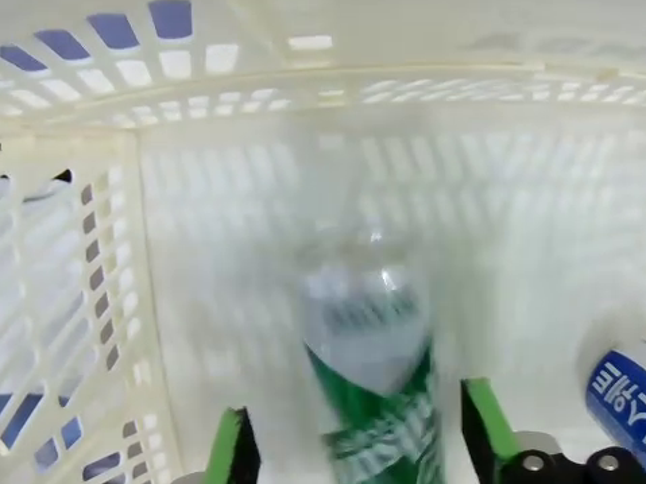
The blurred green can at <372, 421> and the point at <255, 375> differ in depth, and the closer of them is the blurred green can at <372, 421>.
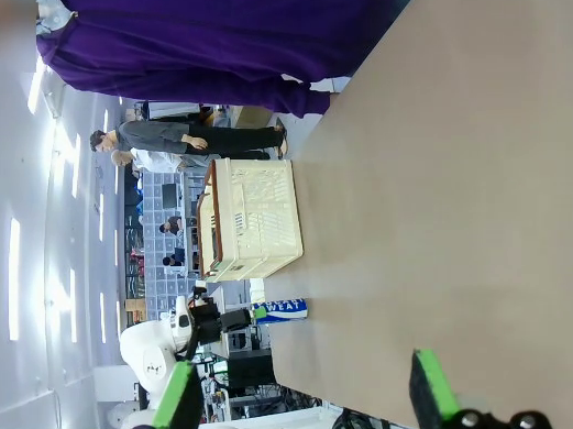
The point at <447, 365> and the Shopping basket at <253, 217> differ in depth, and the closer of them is the point at <447, 365>.
